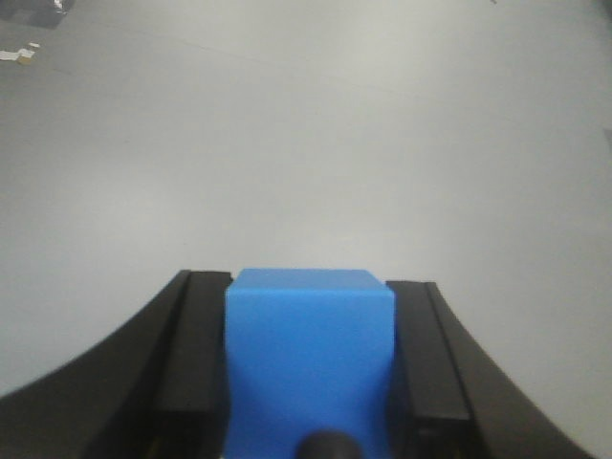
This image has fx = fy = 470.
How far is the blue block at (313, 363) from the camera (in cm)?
8.8
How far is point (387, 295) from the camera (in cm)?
8.9
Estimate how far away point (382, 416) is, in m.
0.09
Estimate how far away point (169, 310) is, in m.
0.09
